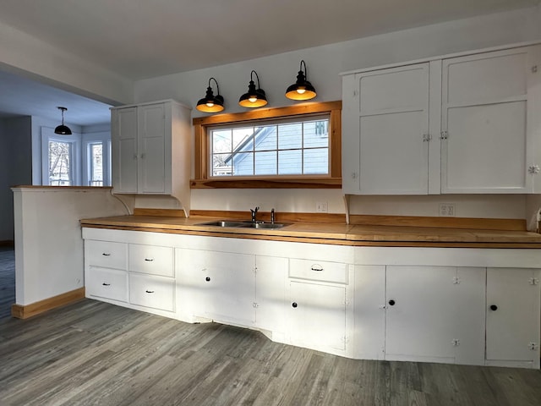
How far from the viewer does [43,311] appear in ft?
9.59

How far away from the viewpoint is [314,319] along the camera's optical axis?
224 cm

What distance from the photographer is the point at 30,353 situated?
2199mm

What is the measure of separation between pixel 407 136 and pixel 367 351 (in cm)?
159

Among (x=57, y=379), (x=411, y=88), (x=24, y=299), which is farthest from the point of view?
(x=24, y=299)

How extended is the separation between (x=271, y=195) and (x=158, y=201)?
1505 millimetres

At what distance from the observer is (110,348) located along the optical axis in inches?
89.0

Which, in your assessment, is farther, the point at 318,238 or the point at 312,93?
the point at 312,93

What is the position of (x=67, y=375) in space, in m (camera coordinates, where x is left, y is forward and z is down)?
(1.30, 1.94, 1.11)

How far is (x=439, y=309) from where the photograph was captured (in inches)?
81.0

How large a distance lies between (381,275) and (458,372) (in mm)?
765

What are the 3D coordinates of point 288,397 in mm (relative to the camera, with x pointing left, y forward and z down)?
(-105, 1750, 1120)

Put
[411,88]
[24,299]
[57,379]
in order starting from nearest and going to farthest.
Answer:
[57,379] < [411,88] < [24,299]

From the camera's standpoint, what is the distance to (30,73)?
2.70 m

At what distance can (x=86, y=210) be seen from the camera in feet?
11.0

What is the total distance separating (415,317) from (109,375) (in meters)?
2.06

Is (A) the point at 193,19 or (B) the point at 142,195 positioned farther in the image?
(B) the point at 142,195

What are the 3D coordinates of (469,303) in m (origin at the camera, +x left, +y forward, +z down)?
(-1.33, 2.03, 0.67)

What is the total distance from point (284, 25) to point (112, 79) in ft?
7.08

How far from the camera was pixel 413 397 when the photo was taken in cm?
175

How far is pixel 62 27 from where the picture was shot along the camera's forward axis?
2516 mm

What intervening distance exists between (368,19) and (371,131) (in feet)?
2.95
